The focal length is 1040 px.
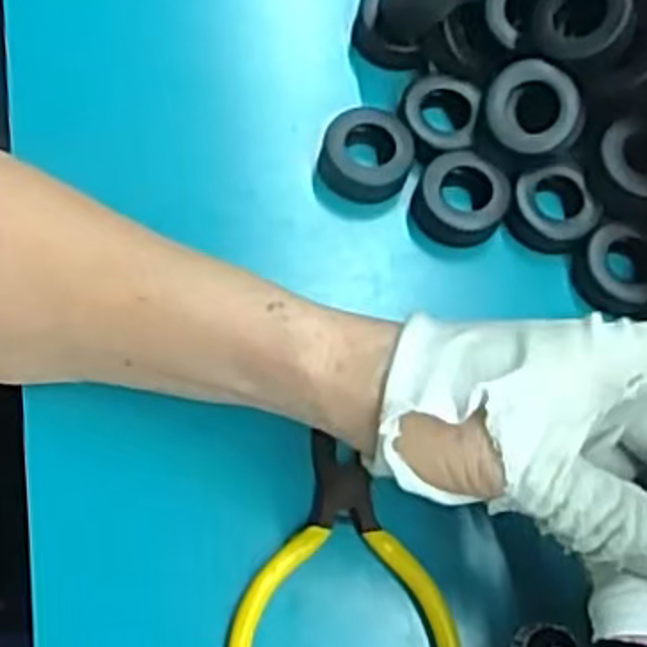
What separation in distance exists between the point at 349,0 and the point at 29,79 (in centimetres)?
14.5

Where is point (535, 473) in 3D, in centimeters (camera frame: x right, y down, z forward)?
(6.2, 4.5, 31.3)

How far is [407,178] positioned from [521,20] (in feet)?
0.259

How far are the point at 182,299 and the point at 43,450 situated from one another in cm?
9.7

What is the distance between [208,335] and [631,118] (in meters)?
0.207

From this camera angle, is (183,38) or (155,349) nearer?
(155,349)

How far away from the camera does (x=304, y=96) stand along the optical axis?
45.8 cm

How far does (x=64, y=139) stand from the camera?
1.468ft

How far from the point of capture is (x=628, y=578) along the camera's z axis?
31.4 cm

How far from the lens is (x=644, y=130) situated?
44.3 cm

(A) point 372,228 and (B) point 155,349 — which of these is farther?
(A) point 372,228

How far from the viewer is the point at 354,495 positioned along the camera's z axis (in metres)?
0.386

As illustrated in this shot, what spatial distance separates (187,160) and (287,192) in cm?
4.4

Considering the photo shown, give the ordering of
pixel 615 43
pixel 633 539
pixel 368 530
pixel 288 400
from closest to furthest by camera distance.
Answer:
pixel 633 539 < pixel 288 400 < pixel 368 530 < pixel 615 43

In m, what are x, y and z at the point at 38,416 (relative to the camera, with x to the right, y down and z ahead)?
(-0.109, 0.035, 0.391)

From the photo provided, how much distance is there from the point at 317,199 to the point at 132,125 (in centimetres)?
8.5

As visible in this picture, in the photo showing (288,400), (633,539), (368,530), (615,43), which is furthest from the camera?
(615,43)

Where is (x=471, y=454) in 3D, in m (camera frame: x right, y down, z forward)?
(0.044, 0.039, 0.315)

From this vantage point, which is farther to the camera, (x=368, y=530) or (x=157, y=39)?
(x=157, y=39)

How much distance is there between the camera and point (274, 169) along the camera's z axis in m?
0.445

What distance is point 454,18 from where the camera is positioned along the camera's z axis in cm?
46.4

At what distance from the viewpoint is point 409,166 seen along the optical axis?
1.435 ft

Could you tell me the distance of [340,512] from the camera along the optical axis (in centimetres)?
38.3
